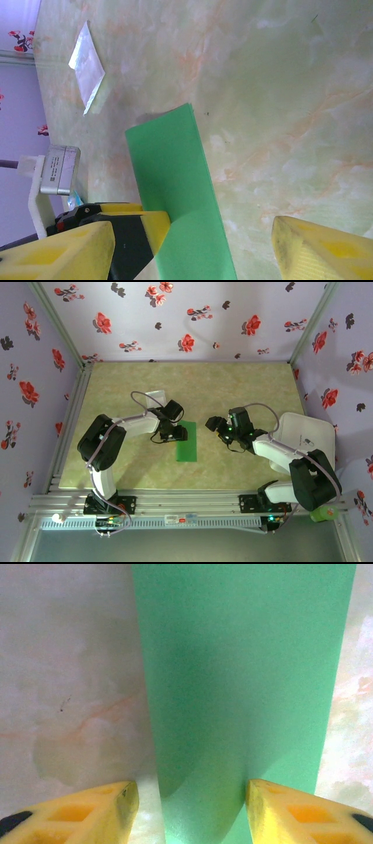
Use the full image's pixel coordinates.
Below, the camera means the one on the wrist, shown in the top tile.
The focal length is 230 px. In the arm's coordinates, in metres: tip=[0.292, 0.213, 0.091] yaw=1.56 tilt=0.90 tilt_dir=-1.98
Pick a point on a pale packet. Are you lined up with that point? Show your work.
Pale packet: at (86, 65)
Where the gripper would land if lowered vertically: (284, 185)
Error right in the image ~ -0.308 m
Error up in the image ~ 0.125 m
Image right, in the arm's axes = (cos(yaw), sin(yaw)) = (cos(1.56), sin(1.56)) = (0.011, 1.000)
Image up, in the arm's axes = (-sin(yaw), cos(yaw)) = (-1.000, 0.011)
Move = error right * image right + error up * image up = -0.308 * (0.011, 1.000) + 0.125 * (-1.000, 0.011) = (-0.128, -0.307) m
Target = tip + move = (0.292, 0.213) + (-0.128, -0.307) = (0.164, -0.094) m
Distance to move = sqrt((-0.128)**2 + (-0.307)**2) = 0.333 m
Lined up (within 0.02 m)? 0.333 >= 0.02, so no
